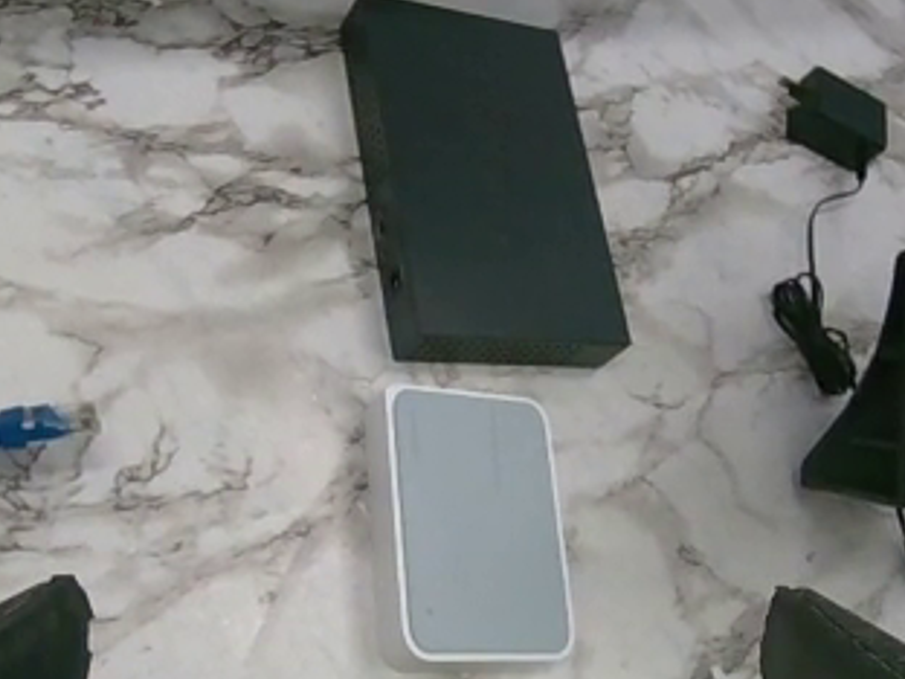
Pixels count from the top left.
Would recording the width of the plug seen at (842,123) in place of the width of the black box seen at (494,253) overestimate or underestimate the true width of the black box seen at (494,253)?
Underestimate.
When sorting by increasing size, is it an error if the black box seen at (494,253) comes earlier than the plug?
Yes.
